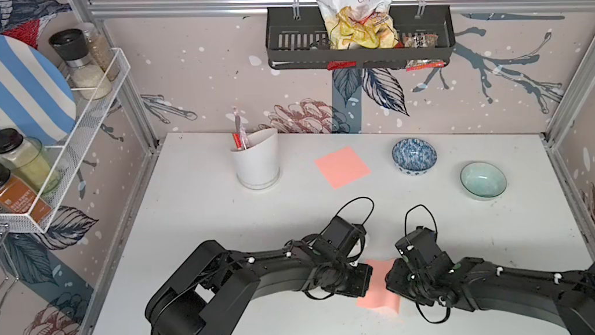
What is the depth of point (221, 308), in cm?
49.6
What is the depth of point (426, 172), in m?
1.110
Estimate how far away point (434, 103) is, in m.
1.220
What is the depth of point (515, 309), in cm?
58.3
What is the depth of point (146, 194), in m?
1.116
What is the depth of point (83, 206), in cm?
97.7
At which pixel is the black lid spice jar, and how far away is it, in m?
(91, 81), 0.849 m
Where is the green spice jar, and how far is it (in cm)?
(25, 158), 65.6 cm
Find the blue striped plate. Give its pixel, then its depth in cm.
(31, 97), 75.2 cm
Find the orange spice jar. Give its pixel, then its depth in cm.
(17, 195), 63.4 cm
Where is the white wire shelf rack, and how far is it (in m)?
(31, 199), 0.645 m
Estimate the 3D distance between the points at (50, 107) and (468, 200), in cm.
94.3
